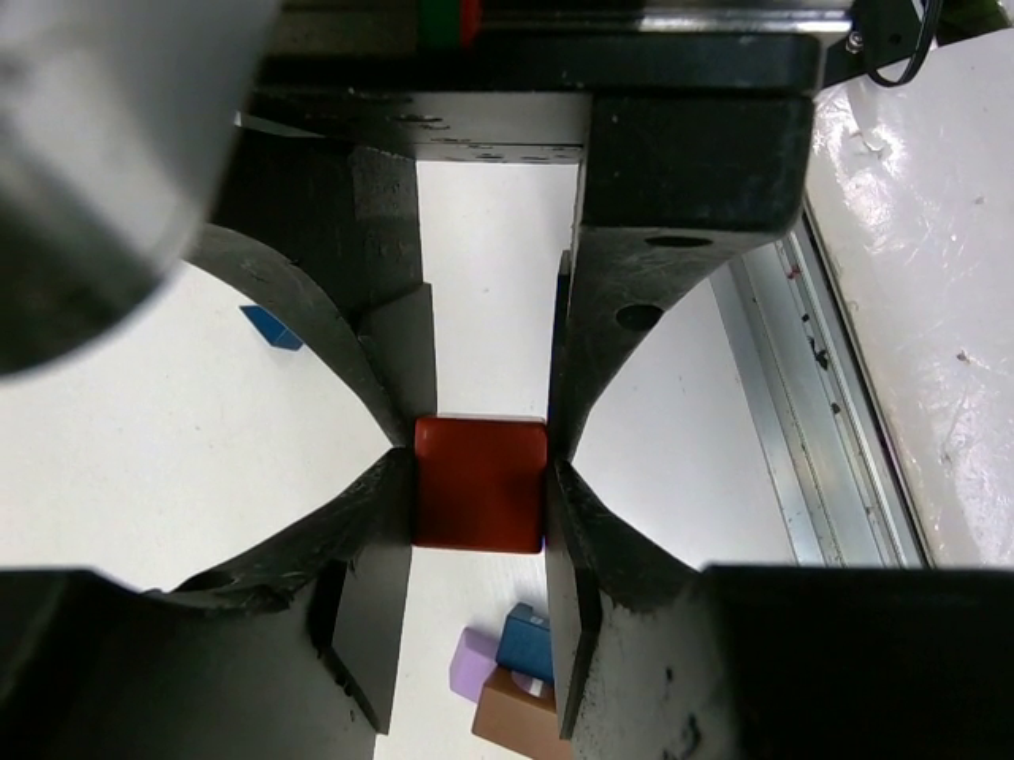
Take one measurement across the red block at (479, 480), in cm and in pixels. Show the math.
Actual span ≈ 3.0 cm
Edges: (476, 550), (482, 420)
Span in pixels = √((482 − 476)² + (550 − 420)²) = 130 px
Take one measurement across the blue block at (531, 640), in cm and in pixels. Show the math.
Actual span ≈ 3.4 cm
Edges: (522, 674), (539, 616)
Span in pixels = √((539 − 522)² + (674 − 616)²) = 60 px
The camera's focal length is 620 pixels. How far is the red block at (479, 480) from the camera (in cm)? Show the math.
Distance = focal length × actual span / span in pixels = 620 × 3.0 / 130 = 14.3 cm
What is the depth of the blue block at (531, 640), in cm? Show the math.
Distance = focal length × actual span / span in pixels = 620 × 3.4 / 60 = 35.1 cm
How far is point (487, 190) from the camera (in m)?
0.414
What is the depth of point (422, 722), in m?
0.403
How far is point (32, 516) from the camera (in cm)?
49.7
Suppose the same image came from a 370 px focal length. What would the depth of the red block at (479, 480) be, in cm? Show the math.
Distance = focal length × actual span / span in pixels = 370 × 3.0 / 130 = 8.5 cm
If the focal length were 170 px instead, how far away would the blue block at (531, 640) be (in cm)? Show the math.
Distance = focal length × actual span / span in pixels = 170 × 3.4 / 60 = 9.6 cm
